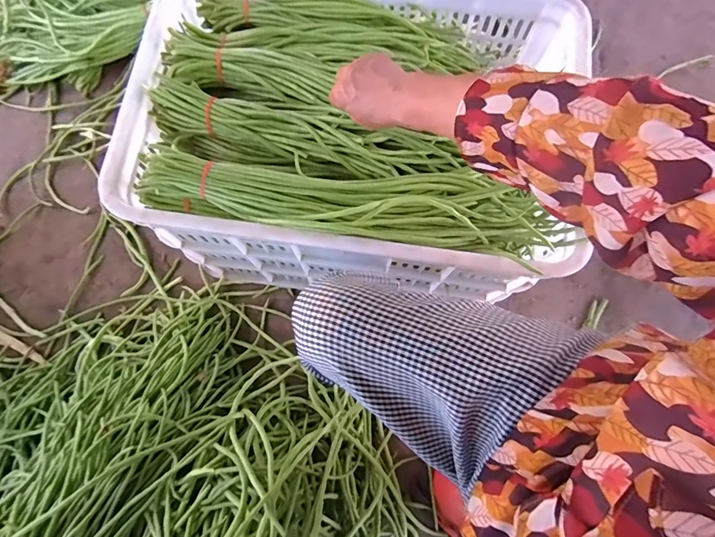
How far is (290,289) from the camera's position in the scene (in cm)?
78.5

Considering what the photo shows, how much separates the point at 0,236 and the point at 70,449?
0.491 meters

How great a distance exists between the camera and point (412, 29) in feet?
1.963

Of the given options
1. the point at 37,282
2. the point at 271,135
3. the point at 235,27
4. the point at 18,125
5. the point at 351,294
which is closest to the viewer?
the point at 351,294

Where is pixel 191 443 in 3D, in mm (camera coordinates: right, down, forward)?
(-260, 275, 610)

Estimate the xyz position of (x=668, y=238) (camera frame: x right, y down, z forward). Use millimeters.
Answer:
(171, -16, 214)

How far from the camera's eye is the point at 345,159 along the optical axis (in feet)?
1.713

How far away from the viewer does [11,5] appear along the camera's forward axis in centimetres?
84.6

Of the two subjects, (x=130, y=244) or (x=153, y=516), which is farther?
(x=130, y=244)

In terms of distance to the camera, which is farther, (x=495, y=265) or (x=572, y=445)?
(x=495, y=265)

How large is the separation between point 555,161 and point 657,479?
212 mm

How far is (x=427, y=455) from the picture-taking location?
376mm

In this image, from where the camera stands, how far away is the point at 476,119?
335 mm

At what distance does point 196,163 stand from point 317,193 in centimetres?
14.8

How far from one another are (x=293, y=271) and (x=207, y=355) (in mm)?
223

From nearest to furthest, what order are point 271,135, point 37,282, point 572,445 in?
point 572,445 → point 271,135 → point 37,282

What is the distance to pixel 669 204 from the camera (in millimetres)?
206

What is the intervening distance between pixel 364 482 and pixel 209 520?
0.863 feet

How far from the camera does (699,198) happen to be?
0.196 meters

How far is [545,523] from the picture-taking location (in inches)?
8.64

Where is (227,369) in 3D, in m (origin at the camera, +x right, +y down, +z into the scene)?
(-0.237, 0.184, 0.711)

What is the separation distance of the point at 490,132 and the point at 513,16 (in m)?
0.394

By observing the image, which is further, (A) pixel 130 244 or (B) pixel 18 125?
(B) pixel 18 125
